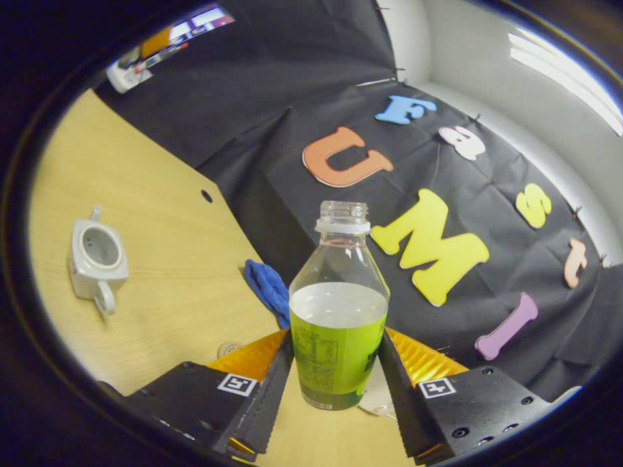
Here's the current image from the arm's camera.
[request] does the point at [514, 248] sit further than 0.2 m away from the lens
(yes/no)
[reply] yes
